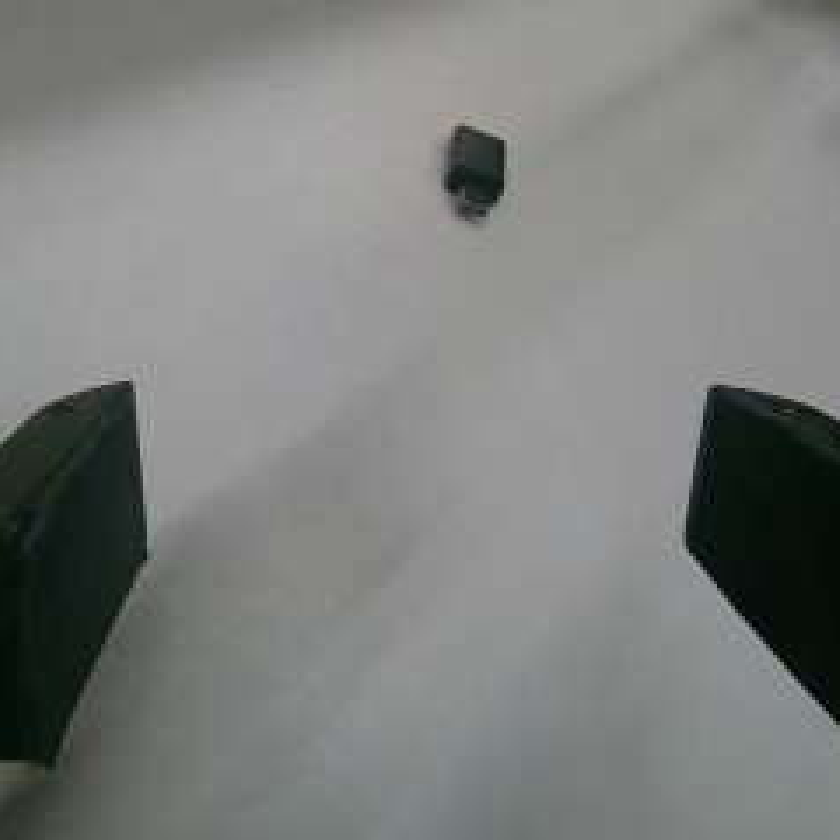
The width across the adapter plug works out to 14 mm.
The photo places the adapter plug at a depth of 189 mm.
